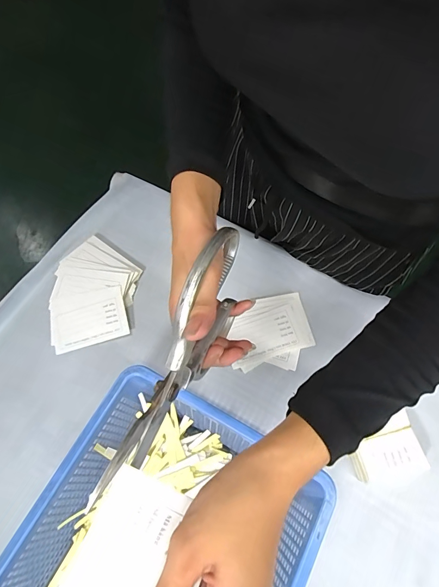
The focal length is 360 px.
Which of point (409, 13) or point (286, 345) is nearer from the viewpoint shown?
point (409, 13)

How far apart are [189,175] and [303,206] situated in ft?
0.449

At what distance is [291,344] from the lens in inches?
18.67

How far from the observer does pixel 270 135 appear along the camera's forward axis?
324 millimetres

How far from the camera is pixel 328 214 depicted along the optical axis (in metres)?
0.362

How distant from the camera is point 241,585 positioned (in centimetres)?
17.4

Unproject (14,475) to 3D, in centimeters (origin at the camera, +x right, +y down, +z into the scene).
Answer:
(-24.8, 22.0, 44.5)

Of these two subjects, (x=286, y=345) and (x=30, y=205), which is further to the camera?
(x=30, y=205)

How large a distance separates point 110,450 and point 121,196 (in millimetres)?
379

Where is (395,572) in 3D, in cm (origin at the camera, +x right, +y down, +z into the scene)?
(18.7, 29.4, 38.2)

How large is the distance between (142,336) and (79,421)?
0.131 meters

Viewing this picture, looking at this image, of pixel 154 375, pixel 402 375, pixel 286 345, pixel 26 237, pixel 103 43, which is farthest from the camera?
pixel 103 43

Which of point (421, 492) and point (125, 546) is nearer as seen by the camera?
point (125, 546)

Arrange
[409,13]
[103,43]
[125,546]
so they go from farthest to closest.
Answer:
[103,43] > [125,546] > [409,13]

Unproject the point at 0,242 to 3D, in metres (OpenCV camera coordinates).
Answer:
(-0.862, -0.201, 1.426)

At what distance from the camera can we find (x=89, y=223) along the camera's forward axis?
56.3 centimetres

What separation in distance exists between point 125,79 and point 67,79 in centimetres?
30.6

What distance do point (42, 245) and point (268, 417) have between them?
1348 millimetres

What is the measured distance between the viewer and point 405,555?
38.5cm

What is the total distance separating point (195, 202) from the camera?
10.95 inches

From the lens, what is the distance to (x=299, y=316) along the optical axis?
49.0 centimetres

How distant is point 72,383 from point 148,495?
30.4cm

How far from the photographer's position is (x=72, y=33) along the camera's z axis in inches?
63.60
